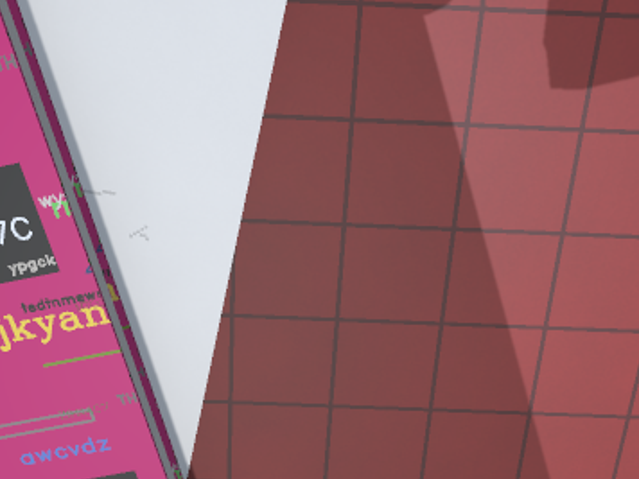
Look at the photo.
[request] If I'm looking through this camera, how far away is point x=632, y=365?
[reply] Depth: 0.186 m.
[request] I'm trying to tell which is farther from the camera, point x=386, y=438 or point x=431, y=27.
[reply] Farther: point x=386, y=438
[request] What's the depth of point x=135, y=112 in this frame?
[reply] 0.156 m, roughly.
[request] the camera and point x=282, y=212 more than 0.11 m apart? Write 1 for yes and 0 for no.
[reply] 1
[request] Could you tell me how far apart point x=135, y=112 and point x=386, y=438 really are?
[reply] Straight line: 0.094 m.
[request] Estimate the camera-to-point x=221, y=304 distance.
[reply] Approximately 0.175 m.
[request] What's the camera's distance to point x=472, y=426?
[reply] It's about 0.193 m away.
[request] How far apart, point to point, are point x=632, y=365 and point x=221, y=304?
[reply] It's about 0.091 m.
